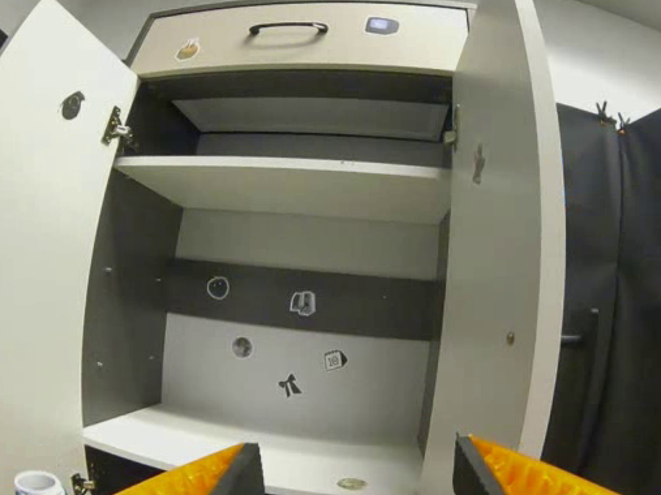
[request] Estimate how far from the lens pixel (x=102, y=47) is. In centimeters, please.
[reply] 42.9
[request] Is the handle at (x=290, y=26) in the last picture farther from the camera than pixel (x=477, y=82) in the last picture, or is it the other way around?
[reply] handle at (x=290, y=26) in the last picture
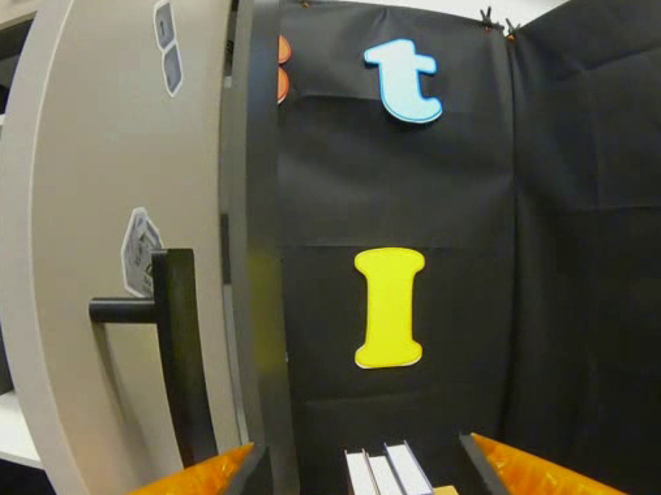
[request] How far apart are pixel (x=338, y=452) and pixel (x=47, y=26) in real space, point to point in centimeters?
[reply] 118.0
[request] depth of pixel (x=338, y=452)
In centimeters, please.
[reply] 102.2
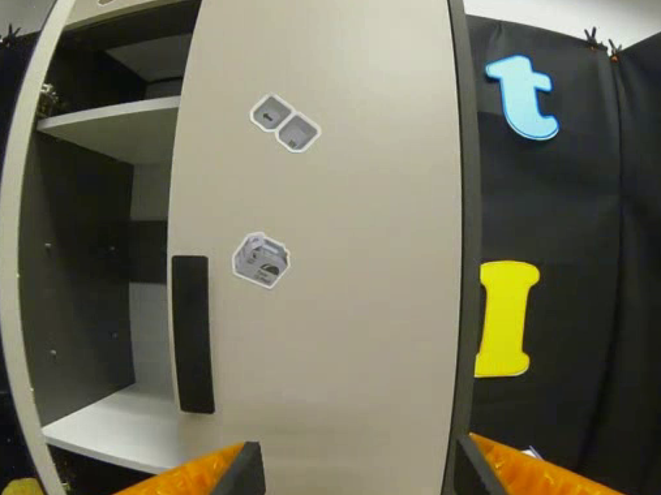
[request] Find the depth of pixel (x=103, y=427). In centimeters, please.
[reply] 47.3
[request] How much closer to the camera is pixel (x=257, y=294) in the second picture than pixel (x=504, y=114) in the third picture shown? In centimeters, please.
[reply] 62.8
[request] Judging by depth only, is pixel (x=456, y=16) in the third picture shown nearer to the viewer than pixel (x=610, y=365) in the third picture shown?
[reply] yes
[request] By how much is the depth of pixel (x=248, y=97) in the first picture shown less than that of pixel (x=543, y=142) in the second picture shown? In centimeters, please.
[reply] 34.2
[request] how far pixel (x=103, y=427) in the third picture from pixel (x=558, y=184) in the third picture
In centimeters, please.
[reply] 119.7
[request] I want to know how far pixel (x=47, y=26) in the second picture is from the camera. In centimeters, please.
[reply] 9.5
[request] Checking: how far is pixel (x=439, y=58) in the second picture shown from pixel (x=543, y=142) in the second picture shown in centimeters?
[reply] 41.7
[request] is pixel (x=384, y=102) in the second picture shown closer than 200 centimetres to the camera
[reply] yes
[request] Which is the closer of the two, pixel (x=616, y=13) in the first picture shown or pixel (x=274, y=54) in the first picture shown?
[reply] pixel (x=274, y=54) in the first picture shown
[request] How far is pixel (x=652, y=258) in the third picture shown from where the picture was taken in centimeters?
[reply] 88.0
